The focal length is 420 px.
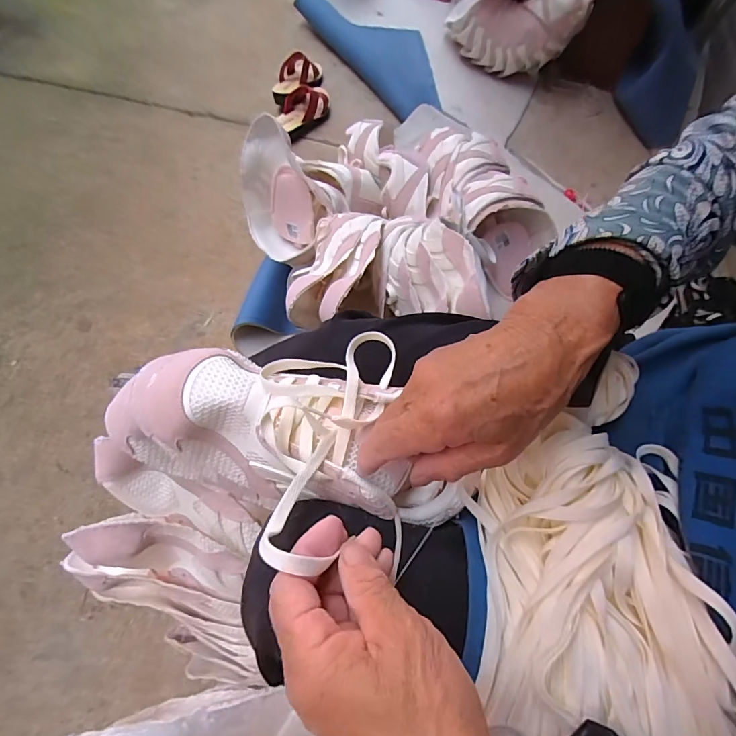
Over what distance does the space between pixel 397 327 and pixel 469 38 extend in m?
1.45

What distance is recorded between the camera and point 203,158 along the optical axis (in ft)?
3.48

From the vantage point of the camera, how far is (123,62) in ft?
4.48

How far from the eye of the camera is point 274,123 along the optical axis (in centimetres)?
59.3

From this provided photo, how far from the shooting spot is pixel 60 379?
2.460 ft

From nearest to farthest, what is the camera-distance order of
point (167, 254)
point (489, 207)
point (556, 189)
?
point (489, 207)
point (167, 254)
point (556, 189)

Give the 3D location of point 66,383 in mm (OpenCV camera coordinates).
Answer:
(-541, 27, 747)

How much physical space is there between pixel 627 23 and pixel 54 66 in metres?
1.72

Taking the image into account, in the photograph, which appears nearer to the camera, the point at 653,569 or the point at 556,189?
the point at 653,569

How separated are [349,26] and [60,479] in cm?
165.3

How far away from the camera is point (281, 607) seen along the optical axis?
0.18m

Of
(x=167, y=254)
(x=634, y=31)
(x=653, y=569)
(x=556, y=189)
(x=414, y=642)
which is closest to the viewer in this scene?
(x=414, y=642)

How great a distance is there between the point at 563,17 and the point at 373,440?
4.815 feet

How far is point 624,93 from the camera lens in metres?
1.35

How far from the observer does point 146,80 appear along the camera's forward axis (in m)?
1.36

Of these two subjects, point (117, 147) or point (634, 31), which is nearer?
point (117, 147)

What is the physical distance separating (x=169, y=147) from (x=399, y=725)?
4.231ft

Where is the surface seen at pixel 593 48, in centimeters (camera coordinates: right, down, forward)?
(67.1, -94.9, 123.7)

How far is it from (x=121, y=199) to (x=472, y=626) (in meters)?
1.12

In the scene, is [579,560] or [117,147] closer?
[579,560]

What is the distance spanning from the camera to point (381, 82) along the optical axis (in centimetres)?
144.4

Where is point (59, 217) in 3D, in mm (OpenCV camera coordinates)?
(-701, -343, 946)

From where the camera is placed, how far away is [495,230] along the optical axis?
64.1cm
